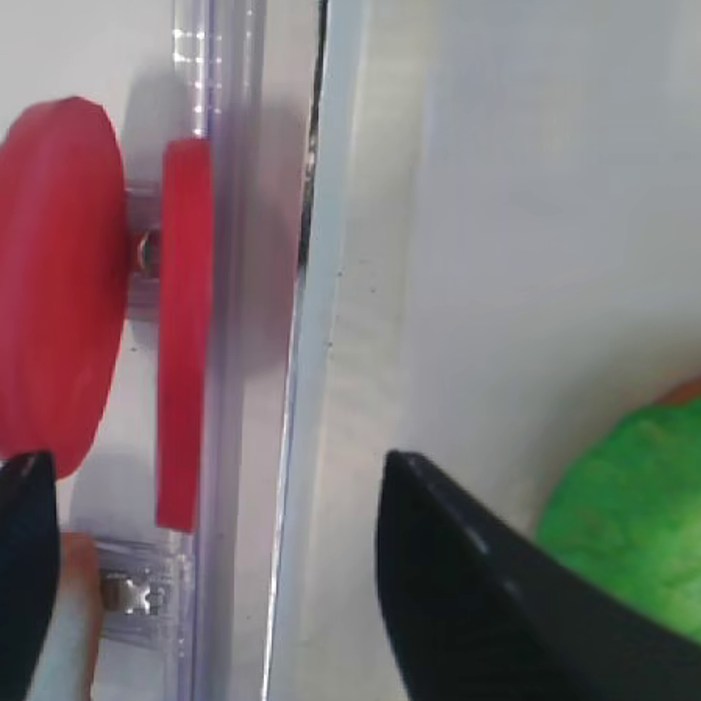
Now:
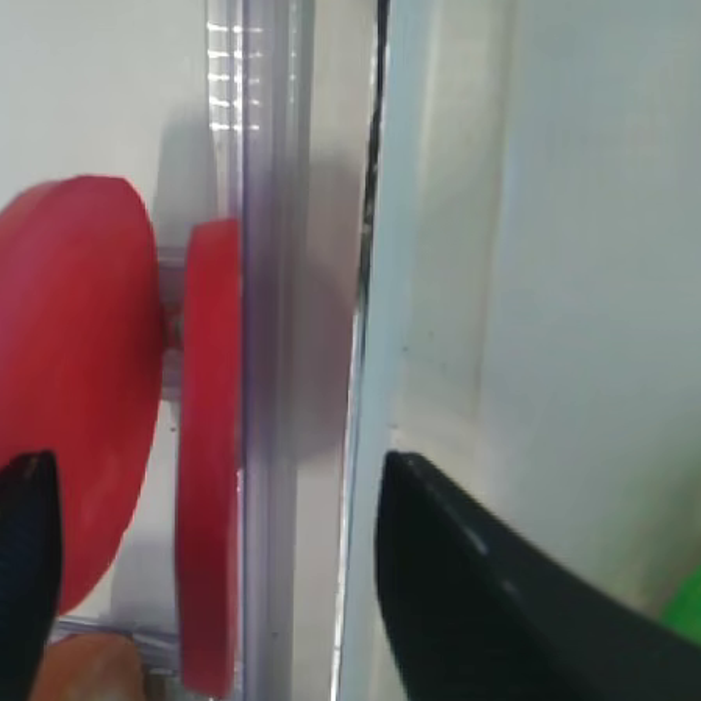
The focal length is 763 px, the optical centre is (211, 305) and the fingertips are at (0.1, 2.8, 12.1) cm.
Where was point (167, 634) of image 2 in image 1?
[120, 540]
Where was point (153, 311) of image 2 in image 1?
[122, 235]
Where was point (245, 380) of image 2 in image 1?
[213, 292]
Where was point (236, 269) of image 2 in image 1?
[207, 184]
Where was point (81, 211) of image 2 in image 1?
[74, 131]
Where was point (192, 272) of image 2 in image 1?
[168, 185]
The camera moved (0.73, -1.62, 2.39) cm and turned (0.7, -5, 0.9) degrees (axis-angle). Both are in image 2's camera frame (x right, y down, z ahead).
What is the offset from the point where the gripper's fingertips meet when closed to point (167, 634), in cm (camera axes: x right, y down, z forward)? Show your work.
Same point in image 1: (120, 540)
Lens distortion: small
Without the rotation = (120, 540) rotated by (-0.7, 5, -0.9) degrees = (191, 550)
Parallax in y = 550 - 634 = -84 px
Pixels from centre = 550 - 305 = 245 px
Depth = (focal length * move down - pixels from centre * move ahead) / parallax = (763 * (-1.62) - 245 * 2.39) / (-84) = (-1236.06 - 585.55) / (-84) = -1821.61 / (-84) = 21.7 cm
Right of the camera = (x - centre x) * depth / focal length = (167 - 211) * 21.7 / 763 = -1.3 cm
Down from the camera = (y - centre y) * depth / focal length = (634 - 305) * 21.7 / 763 = 9.4 cm
Offset = (right, down, depth) - fingertips = (-1.3, 9.4, 21.7) - (0.1, 2.8, 12.1) = (-1.4, 6.6, 9.6) cm
Between the fingers? no
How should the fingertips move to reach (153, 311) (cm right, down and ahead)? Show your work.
Same point in image 1: (122, 235)
Lens distortion: small
Without the rotation = (122, 235) rotated by (-0.7, 5, -0.9) degrees = (188, 246)
Parallax in y = 246 - 311 = -65 px
Pixels from centre = 246 - 305 = -59 px
Depth = (focal length * move down - pixels from centre * move ahead) / parallax = (763 * (-1.62) - (-59) * 2.39) / (-65) = (-1236.06 - (-141.01)) / (-65) = -1095.05 / (-65) = 16.8 cm
Right of the camera = (x - centre x) * depth / focal length = (153 - 211) * 16.8 / 763 = -1.3 cm
Down from the camera = (y - centre y) * depth / focal length = (311 - 305) * 16.8 / 763 = 0.1 cm
Offset = (right, down, depth) - fingertips = (-1.3, 0.1, 16.8) - (0.1, 2.8, 12.1) = (-1.4, -2.7, 4.7) cm
Between the fingers? no
